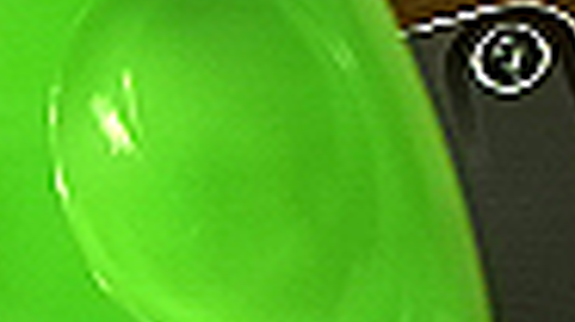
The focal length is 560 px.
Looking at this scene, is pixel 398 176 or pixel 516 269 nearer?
pixel 398 176

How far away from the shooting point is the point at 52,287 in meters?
0.184

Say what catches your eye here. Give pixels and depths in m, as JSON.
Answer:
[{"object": "green bowl", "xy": [120, 170], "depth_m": 0.180}]

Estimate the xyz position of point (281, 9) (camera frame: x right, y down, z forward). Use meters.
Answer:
(-0.002, -0.041, 0.151)

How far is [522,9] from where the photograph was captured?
0.454 m

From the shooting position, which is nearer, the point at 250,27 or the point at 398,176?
the point at 398,176

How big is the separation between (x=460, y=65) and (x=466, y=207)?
0.116 m

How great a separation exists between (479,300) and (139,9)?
0.425 feet

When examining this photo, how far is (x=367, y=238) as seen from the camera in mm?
149

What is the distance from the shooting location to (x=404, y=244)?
0.134 m

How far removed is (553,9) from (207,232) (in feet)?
1.271

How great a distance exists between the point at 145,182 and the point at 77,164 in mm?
25

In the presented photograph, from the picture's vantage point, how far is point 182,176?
17.4 cm

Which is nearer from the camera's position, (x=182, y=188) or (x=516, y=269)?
(x=182, y=188)

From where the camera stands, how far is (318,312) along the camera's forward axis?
0.527 feet

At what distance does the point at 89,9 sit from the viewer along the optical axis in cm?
17.6

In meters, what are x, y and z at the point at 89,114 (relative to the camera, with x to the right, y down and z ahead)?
(-0.064, -0.015, 0.181)

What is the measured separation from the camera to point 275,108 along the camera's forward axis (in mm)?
159
